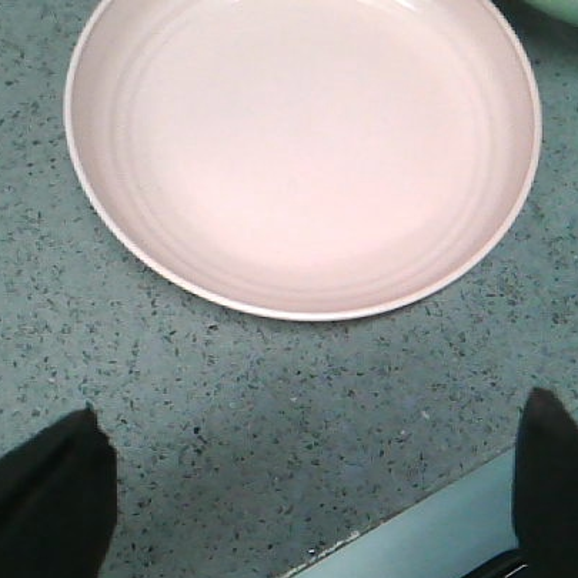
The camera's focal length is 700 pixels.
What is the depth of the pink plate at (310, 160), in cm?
28.2
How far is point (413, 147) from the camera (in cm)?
31.8
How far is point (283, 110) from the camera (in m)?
0.320
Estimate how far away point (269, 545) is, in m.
0.257
